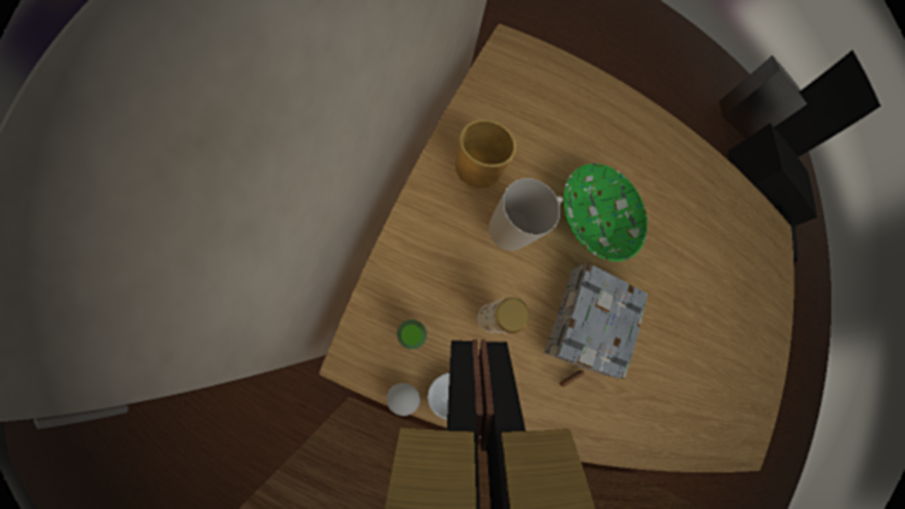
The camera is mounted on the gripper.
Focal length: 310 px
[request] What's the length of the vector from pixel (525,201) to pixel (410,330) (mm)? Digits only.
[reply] 315
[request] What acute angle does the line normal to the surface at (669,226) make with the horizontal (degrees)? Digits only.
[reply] 90
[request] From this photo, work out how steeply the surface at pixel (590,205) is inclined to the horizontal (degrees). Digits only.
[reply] 0
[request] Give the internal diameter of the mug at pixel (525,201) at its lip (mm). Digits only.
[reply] 96
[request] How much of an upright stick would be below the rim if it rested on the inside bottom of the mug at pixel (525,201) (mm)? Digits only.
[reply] 123
